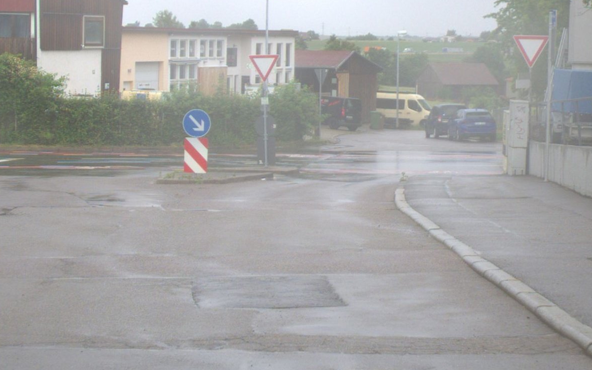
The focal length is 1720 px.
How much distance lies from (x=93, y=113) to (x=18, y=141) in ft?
10.1

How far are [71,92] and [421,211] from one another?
4079 cm

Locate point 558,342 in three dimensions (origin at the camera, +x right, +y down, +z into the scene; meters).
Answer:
(1.81, 1.07, 11.83)

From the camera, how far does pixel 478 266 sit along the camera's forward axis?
56.4ft

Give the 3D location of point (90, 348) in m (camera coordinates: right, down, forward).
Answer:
(-1.36, 1.07, 11.37)

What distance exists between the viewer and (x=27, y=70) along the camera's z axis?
65180 mm

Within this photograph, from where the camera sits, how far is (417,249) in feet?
63.6

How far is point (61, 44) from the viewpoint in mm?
73498

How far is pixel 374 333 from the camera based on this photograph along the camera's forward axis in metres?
12.4

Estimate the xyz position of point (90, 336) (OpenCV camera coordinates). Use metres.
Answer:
(-1.41, 1.03, 11.84)

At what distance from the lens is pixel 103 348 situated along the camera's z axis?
11450mm

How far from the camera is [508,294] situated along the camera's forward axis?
579 inches

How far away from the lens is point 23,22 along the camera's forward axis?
75650 mm

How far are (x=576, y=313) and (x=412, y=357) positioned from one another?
6.38 ft

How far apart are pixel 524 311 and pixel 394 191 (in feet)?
63.4

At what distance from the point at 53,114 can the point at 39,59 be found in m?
2.33

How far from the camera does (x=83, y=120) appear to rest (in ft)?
213
